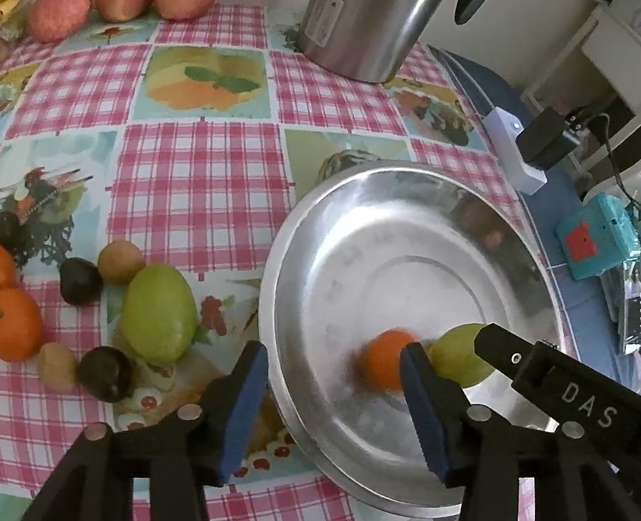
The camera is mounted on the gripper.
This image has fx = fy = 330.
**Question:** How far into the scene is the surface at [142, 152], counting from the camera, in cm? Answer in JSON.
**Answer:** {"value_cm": 20.0}

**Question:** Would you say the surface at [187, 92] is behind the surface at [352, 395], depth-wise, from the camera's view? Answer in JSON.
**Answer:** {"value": true}

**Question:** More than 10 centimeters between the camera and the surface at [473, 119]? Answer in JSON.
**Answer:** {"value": true}

